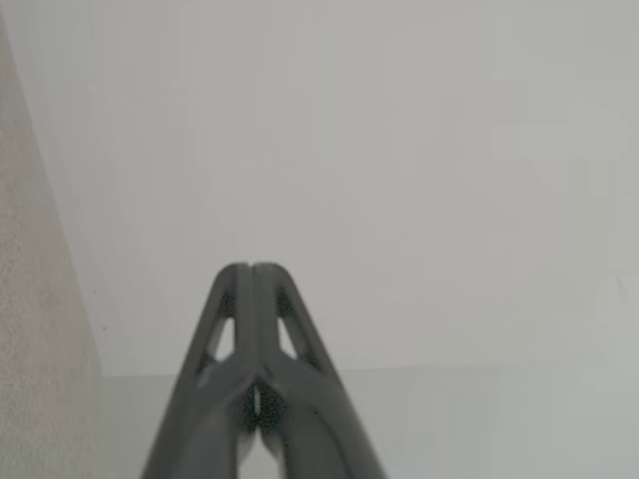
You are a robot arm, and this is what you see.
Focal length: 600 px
Taking depth into account, what's the distance between the spot at pixel [16, 187] and the spot at pixel [38, 429]? No need to be exact. Don't use digits. -> one hundred fifty-five millimetres
What's the depth of the spot at pixel [9, 429] in this frame? No need to be exact. Don't use digits. -> three hundred twenty-nine millimetres
Estimate the camera's range to the spot at pixel [16, 187]. No need to be exact. Don't use digits. -> three hundred fifty-one millimetres
Depth reading at the spot at pixel [38, 429]? No need to be exact. Don't use digits. -> three hundred seventy-four millimetres
